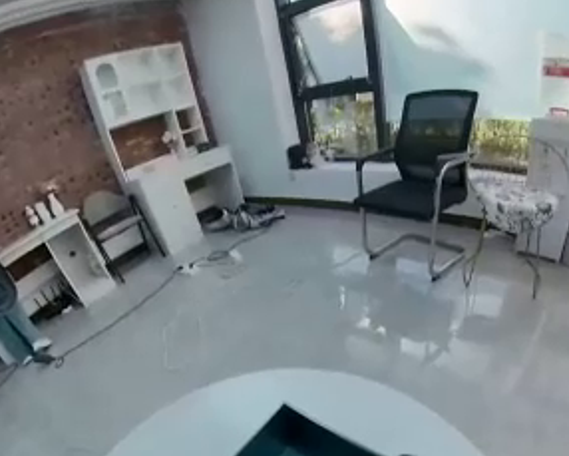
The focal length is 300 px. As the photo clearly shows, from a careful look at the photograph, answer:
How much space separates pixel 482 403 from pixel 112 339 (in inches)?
85.87

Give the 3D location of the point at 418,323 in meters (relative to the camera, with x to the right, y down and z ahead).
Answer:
(0.626, 0.421, 1.249)

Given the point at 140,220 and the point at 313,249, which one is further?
the point at 140,220

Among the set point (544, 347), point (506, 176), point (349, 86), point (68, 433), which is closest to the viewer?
point (544, 347)

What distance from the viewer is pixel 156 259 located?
115.87 inches

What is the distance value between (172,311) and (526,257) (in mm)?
2338

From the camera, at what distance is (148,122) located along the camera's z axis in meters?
3.15

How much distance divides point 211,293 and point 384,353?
1.29 metres

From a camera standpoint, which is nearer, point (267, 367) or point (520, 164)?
point (267, 367)

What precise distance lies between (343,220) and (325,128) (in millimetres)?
1050

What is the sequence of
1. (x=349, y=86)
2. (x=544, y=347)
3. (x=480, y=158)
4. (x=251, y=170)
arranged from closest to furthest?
(x=544, y=347), (x=480, y=158), (x=349, y=86), (x=251, y=170)

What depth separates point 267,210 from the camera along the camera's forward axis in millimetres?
3092

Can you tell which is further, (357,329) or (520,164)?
(520,164)

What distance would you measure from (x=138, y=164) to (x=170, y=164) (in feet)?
1.46

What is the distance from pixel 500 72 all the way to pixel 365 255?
1655 mm

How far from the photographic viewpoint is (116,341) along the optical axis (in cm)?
180.6

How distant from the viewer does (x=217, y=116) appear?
350.5 centimetres

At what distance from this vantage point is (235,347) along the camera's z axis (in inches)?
56.29

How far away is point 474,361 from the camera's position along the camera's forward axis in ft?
3.13

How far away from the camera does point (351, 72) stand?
2.71m

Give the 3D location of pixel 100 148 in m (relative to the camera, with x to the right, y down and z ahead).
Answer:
(-1.800, -0.865, 2.935)

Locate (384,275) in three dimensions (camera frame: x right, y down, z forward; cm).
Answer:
(59.0, 26.3, 169.2)

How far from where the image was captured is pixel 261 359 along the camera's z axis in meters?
1.30
